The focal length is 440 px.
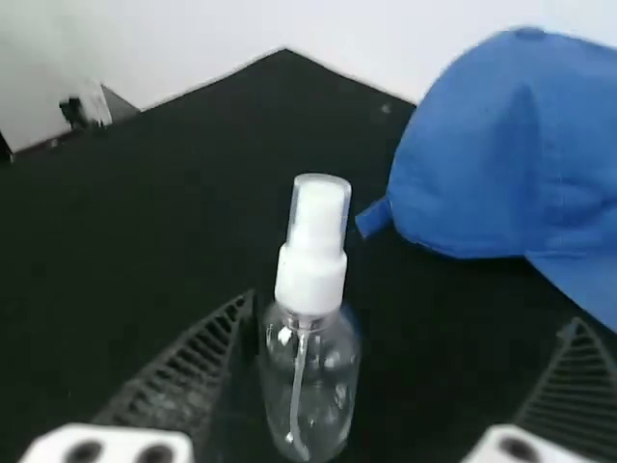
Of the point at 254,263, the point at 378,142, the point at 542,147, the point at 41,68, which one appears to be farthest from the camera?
the point at 41,68

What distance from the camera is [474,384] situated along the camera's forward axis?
22.1 cm

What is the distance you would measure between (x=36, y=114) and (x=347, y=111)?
1.267 metres

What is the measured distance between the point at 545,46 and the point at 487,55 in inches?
1.10

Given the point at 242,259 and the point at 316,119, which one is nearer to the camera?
the point at 242,259

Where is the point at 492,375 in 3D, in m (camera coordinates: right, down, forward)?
(0.097, 0.077, 0.224)

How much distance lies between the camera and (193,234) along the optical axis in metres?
0.297

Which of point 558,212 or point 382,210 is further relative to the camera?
point 382,210

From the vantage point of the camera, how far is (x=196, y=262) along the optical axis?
0.924ft

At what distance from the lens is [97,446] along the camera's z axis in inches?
2.97

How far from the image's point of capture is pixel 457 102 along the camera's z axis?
0.239 m

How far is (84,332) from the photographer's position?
0.831ft

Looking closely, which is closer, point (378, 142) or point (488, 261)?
point (488, 261)

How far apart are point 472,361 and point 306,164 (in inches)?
7.17

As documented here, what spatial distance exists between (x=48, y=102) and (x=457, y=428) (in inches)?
55.72

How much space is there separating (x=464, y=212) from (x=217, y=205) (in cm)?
16.7

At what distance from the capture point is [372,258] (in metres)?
0.275

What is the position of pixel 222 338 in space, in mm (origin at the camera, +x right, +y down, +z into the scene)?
(-19, 27, 105)

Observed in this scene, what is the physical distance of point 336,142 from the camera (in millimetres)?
354

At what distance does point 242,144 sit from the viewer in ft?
1.174

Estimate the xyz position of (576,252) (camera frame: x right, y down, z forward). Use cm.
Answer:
(14.8, 1.4, 23.6)

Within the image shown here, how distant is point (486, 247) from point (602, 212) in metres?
0.058

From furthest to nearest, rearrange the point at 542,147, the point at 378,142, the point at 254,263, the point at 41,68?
the point at 41,68
the point at 378,142
the point at 254,263
the point at 542,147
